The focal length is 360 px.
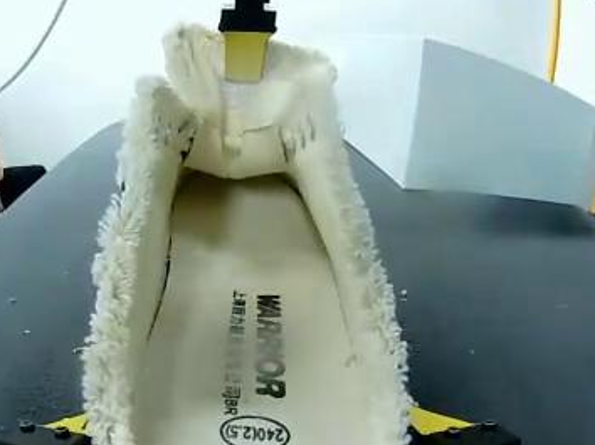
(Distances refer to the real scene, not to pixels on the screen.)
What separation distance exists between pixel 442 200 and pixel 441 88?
0.102 metres

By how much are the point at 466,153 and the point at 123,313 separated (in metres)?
0.332

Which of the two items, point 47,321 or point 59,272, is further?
point 59,272

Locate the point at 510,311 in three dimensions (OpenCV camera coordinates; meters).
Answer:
(0.123, 0.045, 0.173)

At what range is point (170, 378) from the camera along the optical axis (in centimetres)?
8.6

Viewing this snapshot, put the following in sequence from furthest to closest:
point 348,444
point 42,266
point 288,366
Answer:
point 42,266, point 288,366, point 348,444

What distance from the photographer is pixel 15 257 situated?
185 millimetres

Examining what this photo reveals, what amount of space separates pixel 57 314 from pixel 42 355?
0.028 metres

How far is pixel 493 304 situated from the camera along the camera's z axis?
177 mm

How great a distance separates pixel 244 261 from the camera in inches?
5.22

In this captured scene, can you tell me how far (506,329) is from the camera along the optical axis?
16.0 cm

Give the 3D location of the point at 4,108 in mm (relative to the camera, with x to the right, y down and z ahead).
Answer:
(-1333, -622, 1187)

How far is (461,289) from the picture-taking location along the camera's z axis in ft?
0.619

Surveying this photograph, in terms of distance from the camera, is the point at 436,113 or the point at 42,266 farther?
the point at 436,113

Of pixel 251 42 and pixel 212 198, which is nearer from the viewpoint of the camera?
pixel 251 42

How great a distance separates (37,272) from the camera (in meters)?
0.172

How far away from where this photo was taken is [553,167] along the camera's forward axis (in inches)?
13.52

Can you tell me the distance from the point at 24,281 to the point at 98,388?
163mm

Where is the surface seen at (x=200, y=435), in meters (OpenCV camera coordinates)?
(-0.023, 0.050, 0.071)

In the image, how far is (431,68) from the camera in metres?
0.272

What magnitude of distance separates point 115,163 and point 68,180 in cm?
5.7

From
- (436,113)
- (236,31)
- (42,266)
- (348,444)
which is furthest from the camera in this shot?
(436,113)

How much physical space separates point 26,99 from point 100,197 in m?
1.518
